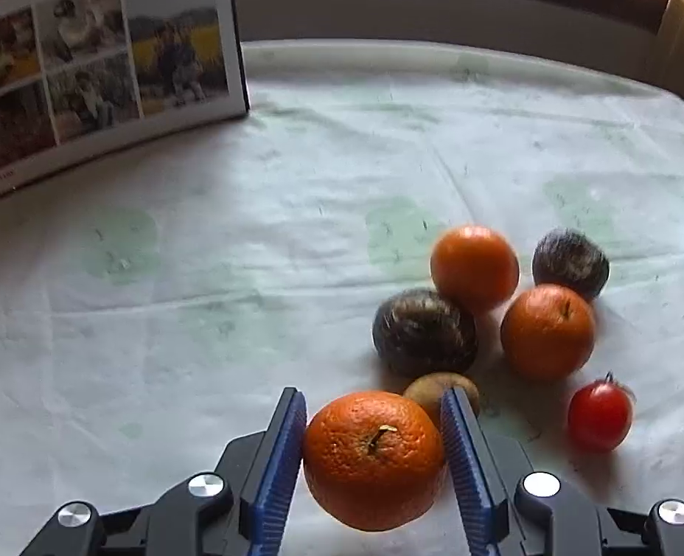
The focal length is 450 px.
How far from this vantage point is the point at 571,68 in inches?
17.67

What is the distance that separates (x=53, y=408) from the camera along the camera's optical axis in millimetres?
153

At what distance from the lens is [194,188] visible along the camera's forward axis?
260mm

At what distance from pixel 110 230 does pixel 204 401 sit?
127 millimetres

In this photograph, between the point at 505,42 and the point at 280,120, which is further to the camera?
the point at 505,42

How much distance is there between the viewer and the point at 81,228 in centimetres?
23.1

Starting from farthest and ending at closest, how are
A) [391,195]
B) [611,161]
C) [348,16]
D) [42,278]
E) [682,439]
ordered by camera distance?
[348,16]
[611,161]
[391,195]
[42,278]
[682,439]

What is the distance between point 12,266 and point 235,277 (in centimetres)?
13.8

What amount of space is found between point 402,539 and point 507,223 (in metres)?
0.183

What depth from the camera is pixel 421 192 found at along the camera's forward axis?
26.4 centimetres

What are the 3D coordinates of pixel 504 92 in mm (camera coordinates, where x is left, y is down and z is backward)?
(-155, -180, -393)

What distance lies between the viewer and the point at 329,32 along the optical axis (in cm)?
64.4

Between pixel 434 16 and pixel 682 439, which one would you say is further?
pixel 434 16

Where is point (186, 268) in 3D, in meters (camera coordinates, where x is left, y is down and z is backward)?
(0.076, -0.005, -0.212)

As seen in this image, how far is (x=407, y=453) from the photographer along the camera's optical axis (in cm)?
10.3

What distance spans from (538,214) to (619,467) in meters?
0.160

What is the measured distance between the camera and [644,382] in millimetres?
170

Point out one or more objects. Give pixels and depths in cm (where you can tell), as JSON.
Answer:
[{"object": "brown kiwi", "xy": [430, 392]}, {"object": "red tomato", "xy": [598, 417], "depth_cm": 14.0}, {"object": "photo calendar", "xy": [62, 85], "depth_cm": 25.2}]
